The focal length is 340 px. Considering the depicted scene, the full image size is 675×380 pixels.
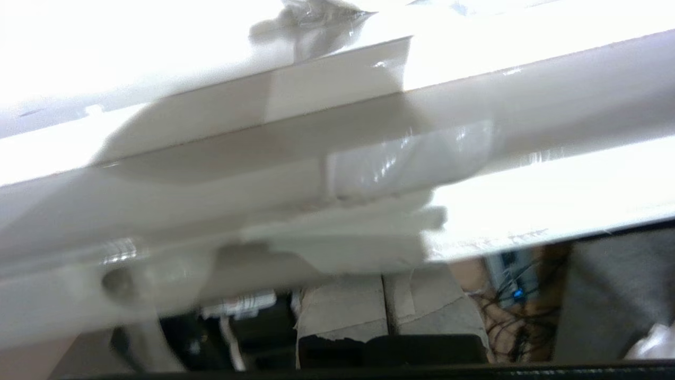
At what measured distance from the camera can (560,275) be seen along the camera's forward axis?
80.7 centimetres

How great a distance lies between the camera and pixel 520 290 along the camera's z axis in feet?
2.764

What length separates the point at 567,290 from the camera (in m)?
0.752

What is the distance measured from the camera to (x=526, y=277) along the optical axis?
834mm

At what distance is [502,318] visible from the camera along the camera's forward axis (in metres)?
0.868

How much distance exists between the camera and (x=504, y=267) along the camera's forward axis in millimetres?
833

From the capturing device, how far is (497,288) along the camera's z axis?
0.849 meters
